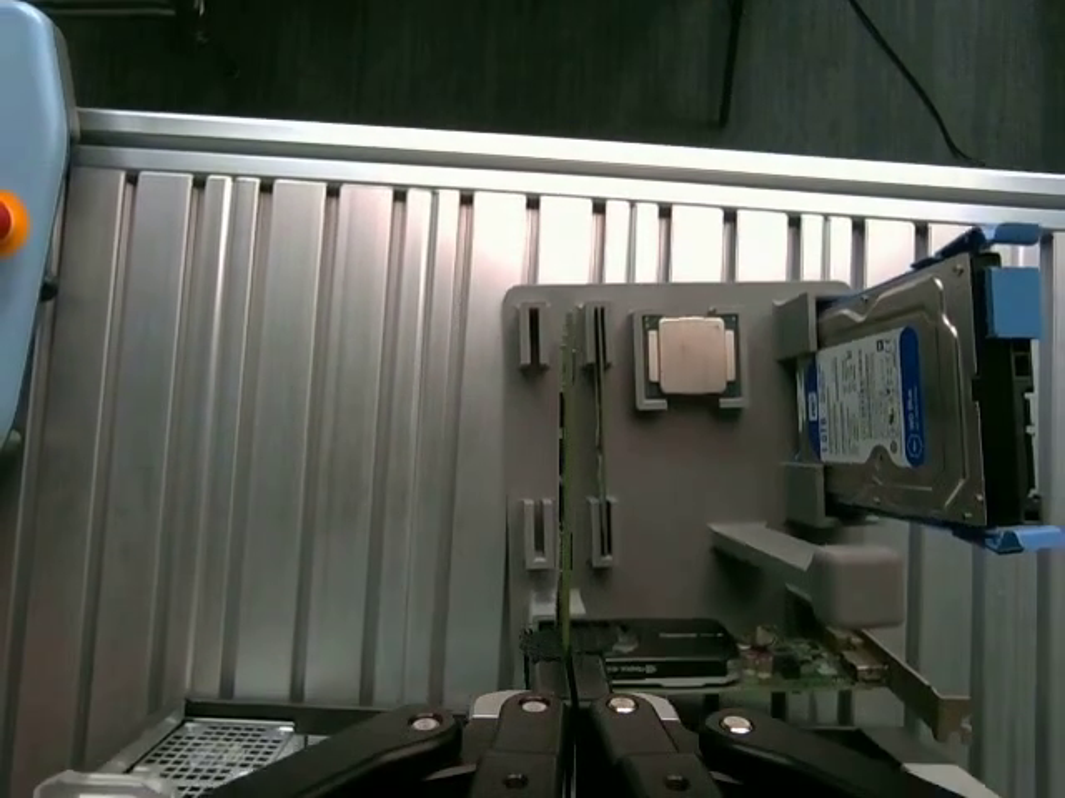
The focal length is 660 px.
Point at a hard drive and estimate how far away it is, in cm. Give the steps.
Pixel: (916, 408)
Opposite edges: (910, 273), (921, 520)
Span in pixels = sqrt((921 - 910)^2 + (520 - 273)^2) = 247 px
Physical span: about 10.3 cm
Depth = focal length * physical span / span in pixels = 660 * 10.3 / 247 = 27.5 cm
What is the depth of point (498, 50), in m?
1.269
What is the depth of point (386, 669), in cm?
37.1
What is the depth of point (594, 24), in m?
1.283
